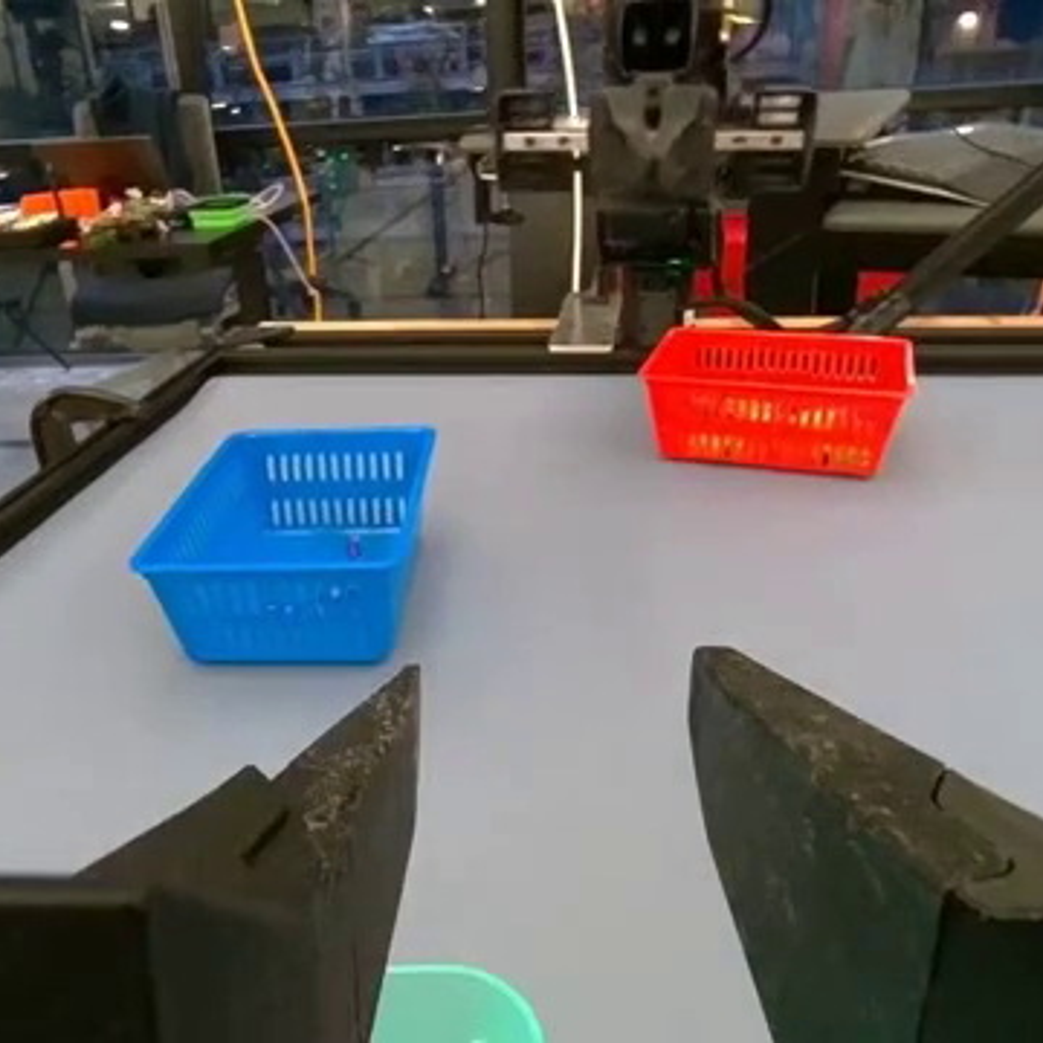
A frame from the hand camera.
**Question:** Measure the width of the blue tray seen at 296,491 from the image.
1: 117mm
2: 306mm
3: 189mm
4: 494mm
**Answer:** 1: 117mm

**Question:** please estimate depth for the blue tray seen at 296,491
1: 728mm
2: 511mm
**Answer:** 2: 511mm

